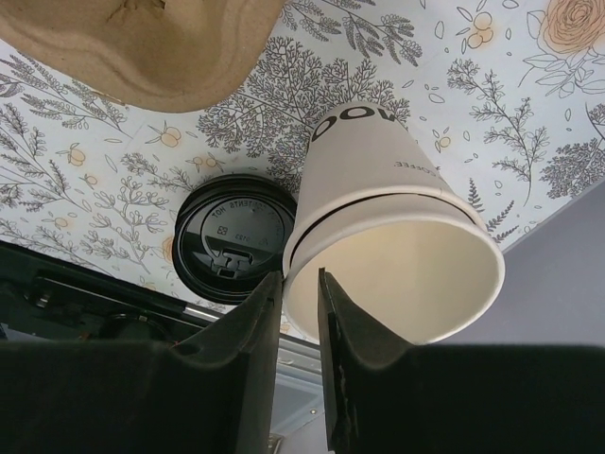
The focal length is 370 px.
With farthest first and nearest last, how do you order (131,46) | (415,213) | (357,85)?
1. (357,85)
2. (131,46)
3. (415,213)

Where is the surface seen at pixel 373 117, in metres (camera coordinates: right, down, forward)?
(0.038, -0.061, 0.201)

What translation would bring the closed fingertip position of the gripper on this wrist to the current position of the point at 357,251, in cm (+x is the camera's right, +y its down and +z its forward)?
(3.1, -0.9, 4.8)

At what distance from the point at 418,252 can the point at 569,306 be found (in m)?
0.19

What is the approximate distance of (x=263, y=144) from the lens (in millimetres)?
246

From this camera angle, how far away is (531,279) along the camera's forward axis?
31.8cm

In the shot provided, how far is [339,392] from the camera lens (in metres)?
0.08

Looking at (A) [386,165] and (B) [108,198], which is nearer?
(A) [386,165]

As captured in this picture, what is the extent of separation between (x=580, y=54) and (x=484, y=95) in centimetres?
5.3

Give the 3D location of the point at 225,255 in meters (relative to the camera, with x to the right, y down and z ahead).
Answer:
(-0.056, 0.018, 0.267)

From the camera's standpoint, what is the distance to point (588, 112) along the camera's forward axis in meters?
0.23

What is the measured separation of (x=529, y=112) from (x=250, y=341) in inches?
9.40

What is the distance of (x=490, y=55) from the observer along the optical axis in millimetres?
209

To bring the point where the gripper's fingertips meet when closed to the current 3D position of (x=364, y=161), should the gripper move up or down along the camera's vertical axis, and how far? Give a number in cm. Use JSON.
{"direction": "up", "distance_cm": 4.8}

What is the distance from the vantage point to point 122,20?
0.15 m

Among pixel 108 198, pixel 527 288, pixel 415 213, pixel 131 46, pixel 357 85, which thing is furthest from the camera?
pixel 527 288

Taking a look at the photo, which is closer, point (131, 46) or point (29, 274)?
point (131, 46)

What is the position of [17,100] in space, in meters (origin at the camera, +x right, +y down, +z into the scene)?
(-0.174, -0.079, 0.224)

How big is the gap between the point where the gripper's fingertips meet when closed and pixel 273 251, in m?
0.13

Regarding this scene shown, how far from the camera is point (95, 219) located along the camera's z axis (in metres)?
0.29

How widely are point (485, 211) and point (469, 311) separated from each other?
0.495 ft

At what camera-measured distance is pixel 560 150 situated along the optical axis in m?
0.25

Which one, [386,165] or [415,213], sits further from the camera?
[386,165]

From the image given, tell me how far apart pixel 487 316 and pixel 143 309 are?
1.069ft

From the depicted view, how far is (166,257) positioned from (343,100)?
0.20 metres

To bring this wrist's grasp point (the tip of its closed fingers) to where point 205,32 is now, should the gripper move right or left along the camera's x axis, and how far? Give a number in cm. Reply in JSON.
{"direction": "left", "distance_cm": 3.9}

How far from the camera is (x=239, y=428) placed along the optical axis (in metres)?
0.06
